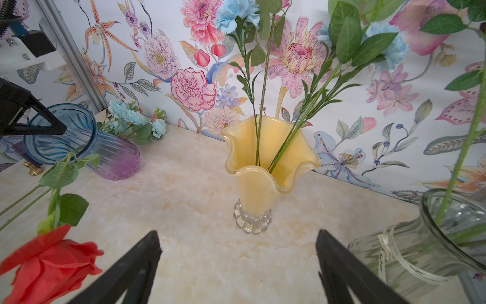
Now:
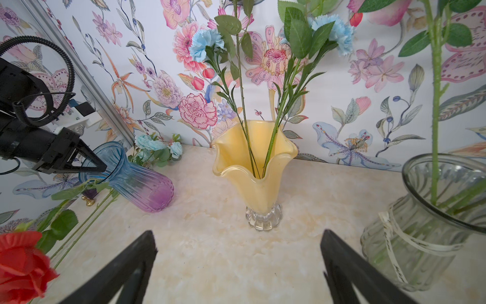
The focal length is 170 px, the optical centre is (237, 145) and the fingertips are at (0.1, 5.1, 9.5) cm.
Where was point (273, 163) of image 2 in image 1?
[298, 171]
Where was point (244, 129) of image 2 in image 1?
[257, 124]
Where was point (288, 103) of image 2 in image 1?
[316, 108]
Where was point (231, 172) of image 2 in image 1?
[248, 173]
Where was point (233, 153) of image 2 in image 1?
[241, 148]
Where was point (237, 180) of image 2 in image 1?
[247, 181]
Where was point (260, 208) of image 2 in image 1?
[257, 211]
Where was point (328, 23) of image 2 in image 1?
[389, 33]
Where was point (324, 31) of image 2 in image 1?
[382, 40]
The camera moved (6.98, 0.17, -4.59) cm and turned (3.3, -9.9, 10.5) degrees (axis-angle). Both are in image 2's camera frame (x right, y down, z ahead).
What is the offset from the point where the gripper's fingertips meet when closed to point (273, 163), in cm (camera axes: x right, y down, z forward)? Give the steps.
In image 1: (298, 171)
Lens distortion: small
Without the rotation = (298, 171) rotated by (-3.3, 9.9, -10.5) degrees = (340, 168)
Parallax in x = 340 - 273 = 67 px
Pixels from centre = 340 - 237 = 103 px
Depth = (focal length * move right - pixels from centre * move ahead) / parallax = (170 * 6.98 - 103 * (-4.59)) / 67 = (1186.6 - (-472.77)) / 67 = 1659.37 / 67 = 24.8 cm
Right of the camera ~ 5.3 cm
Down from the camera ~ 2.3 cm
From the fingertips = (right, down, depth) - fingertips = (5.3, 2.3, 24.8) - (0.1, 5.1, 9.5) = (5.2, -2.8, 15.3) cm
If I closed now, would that point be between the fingertips? no
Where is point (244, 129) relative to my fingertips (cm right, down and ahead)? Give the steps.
In image 1: (257, 124)
Lens distortion: small
Without the rotation = (257, 124) rotated by (-3.3, 9.9, -10.5) degrees = (284, 127)
Parallax in x = 284 - 244 = 40 px
Pixels from centre = 284 - 237 = 47 px
Depth = (focal length * move right - pixels from centre * move ahead) / parallax = (170 * 6.98 - 47 * (-4.59)) / 40 = (1186.6 - (-215.73)) / 40 = 1402.33 / 40 = 35.1 cm
Right of the camera = (x - centre x) * depth / focal length = (244 - 237) * 35.1 / 170 = 1.4 cm
Down from the camera = (y - centre y) * depth / focal length = (129 - 145) * 35.1 / 170 = -3.3 cm
From the fingertips = (right, down, depth) - fingertips = (1.4, -3.3, 35.1) - (0.1, 5.1, 9.5) = (1.3, -8.4, 25.6) cm
If I closed now, would that point be between the fingertips? no
